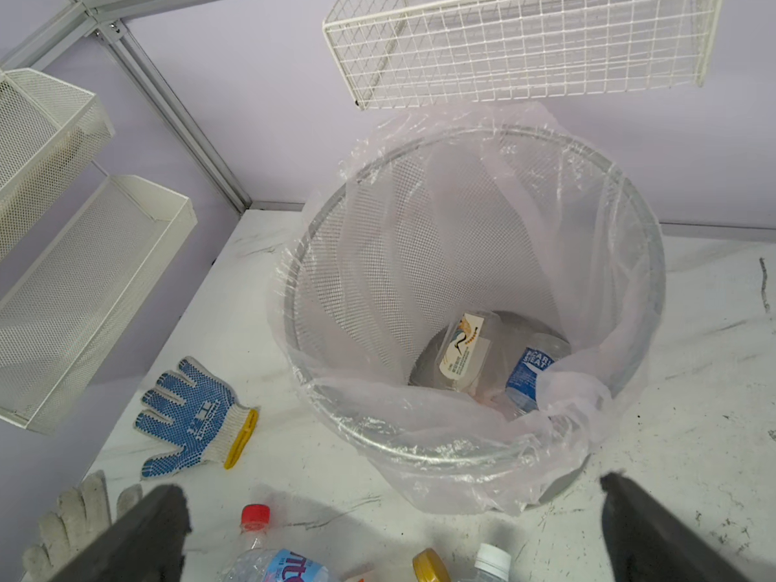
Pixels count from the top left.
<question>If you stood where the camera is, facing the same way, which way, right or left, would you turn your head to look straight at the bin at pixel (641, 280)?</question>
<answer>right</answer>
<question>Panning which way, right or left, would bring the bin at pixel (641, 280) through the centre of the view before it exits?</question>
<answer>right</answer>
